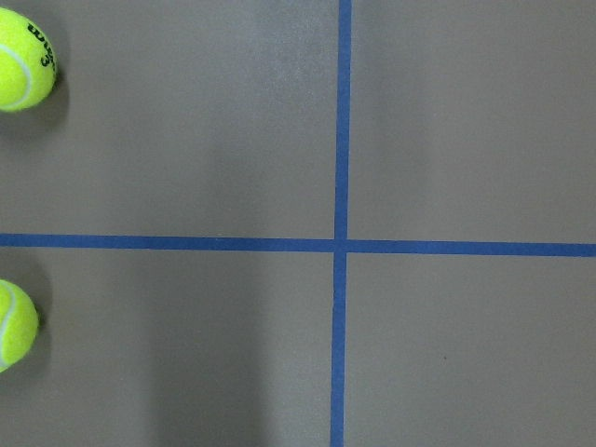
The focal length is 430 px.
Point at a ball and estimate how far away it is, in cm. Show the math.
Location: (28, 60)
Edge pixels: (28, 20), (28, 107)
Span in pixels = 107 - 20 = 87 px
Real span: about 5.9 cm
Depth = focal length * real span / span in pixels = 430 * 5.9 / 87 = 29.2 cm
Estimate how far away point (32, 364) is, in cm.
33.5
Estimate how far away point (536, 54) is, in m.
0.337
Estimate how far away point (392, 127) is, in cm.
33.7
